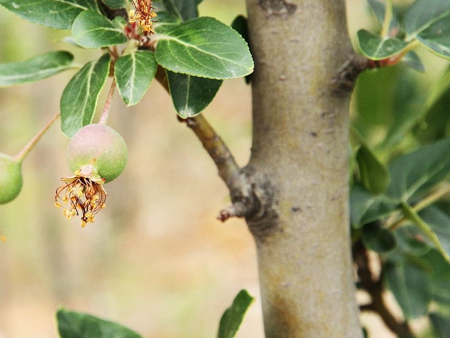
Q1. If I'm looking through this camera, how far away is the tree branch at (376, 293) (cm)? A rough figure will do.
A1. 39

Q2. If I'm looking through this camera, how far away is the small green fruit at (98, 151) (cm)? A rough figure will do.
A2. 28

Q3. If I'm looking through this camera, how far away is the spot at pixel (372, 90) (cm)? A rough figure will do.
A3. 50

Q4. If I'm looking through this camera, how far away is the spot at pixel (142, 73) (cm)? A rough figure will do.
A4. 29

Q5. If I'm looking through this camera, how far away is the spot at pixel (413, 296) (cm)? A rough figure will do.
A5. 38

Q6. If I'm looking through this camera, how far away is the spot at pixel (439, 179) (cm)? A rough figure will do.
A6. 37

